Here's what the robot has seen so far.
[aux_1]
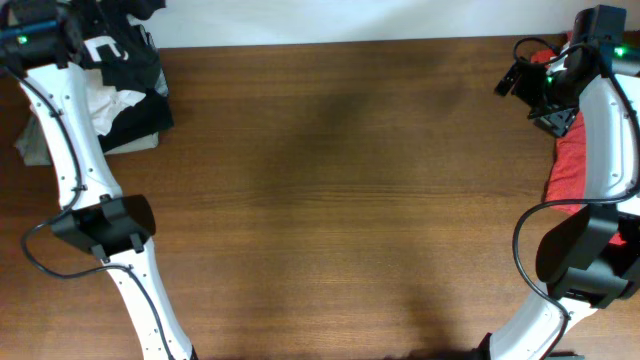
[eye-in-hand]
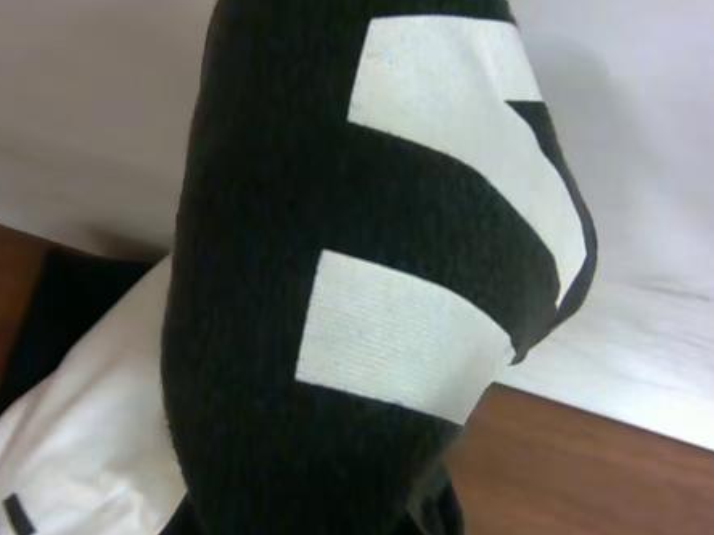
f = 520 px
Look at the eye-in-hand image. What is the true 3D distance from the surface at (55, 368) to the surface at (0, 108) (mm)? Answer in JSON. {"value_mm": 162}
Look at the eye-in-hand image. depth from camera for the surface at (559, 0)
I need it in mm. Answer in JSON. {"value_mm": 175}
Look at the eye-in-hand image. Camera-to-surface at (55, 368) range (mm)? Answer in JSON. {"value_mm": 310}
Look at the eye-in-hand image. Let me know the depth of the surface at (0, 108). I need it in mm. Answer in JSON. {"value_mm": 287}
